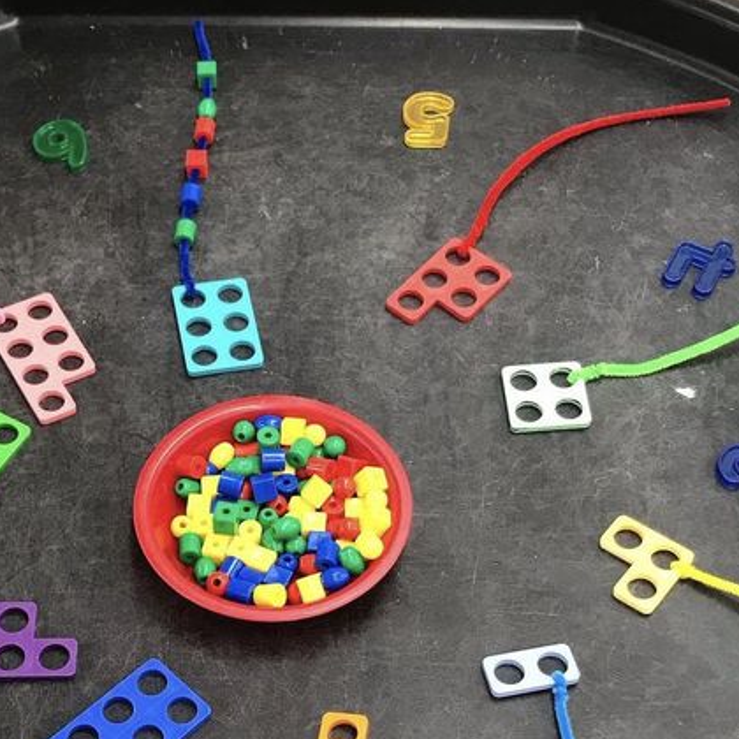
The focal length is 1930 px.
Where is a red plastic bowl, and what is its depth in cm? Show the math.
Position in the image: (217, 431)
Endpoints: (132, 505), (410, 491)
Size in the image = √((410 − 132)² + (505 − 491)²) = 278 px
Actual size ≈ 12.7 cm
Distance = focal length × actual size / size in the image = 1930 × 12.7 / 278 = 88.2 cm
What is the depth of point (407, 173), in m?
0.993
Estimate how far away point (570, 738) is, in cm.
81.6
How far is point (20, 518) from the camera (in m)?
0.879
